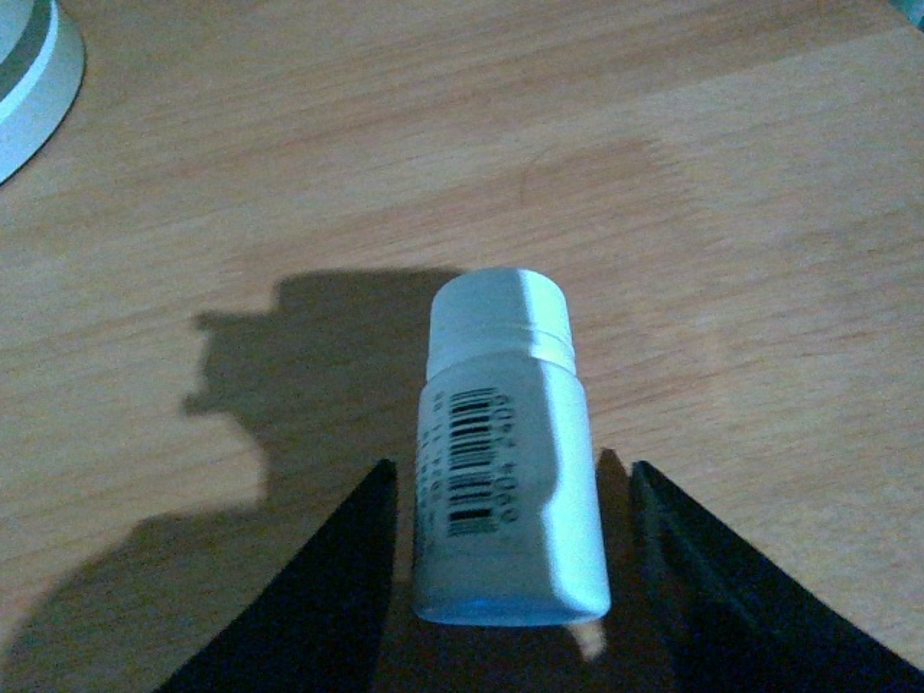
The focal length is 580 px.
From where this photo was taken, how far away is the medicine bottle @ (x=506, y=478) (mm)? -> 84 millimeters
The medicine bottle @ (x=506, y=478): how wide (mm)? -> 28 millimeters
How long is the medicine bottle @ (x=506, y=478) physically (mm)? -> 58 millimeters
